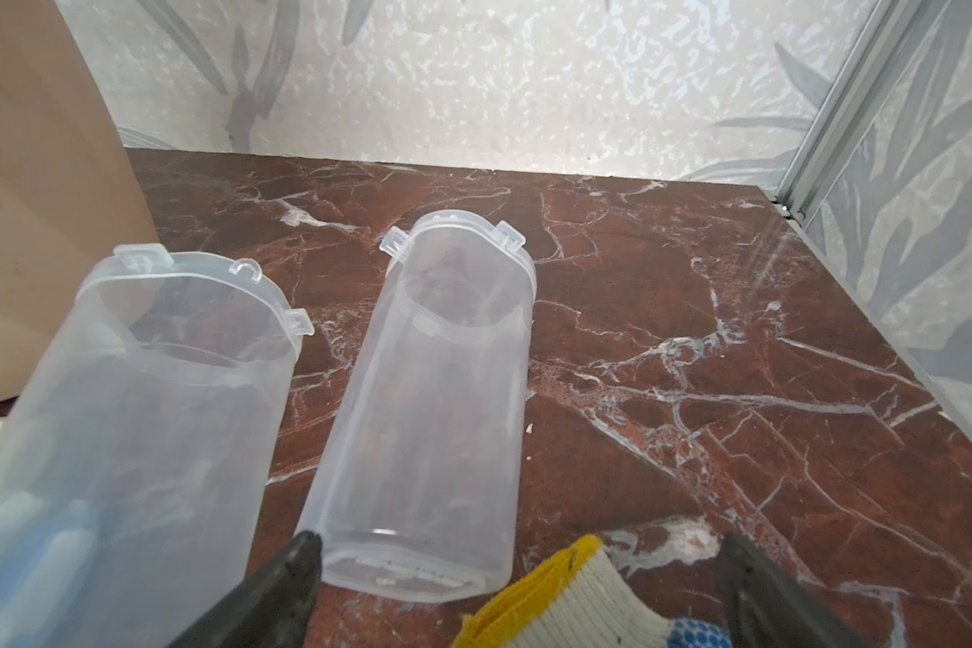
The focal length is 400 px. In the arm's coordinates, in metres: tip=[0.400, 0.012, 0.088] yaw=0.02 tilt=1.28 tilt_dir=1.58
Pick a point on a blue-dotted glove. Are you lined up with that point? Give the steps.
Blue-dotted glove: at (575, 614)
Where the gripper would land if it went straight down: (507, 622)
Error right in the picture ~ 0.025 m
Error up in the picture ~ 0.003 m
Picture right, in the arm's axes = (cos(yaw), sin(yaw)) = (cos(0.02), sin(0.02)) = (1.000, 0.020)
Picture up, in the arm's axes = (-sin(yaw), cos(yaw)) = (-0.020, 1.000)
Move = error right * picture right + error up * picture up = 0.025 * (1.000, 0.020) + 0.003 * (-0.020, 1.000) = (0.025, 0.004) m
Target = tip + move = (0.400, 0.012) + (0.025, 0.004) = (0.425, 0.016) m
Length of the move = sqrt(0.025**2 + 0.004**2) = 0.025 m
Lined up (within 0.02 m)? 0.025 >= 0.02, so no
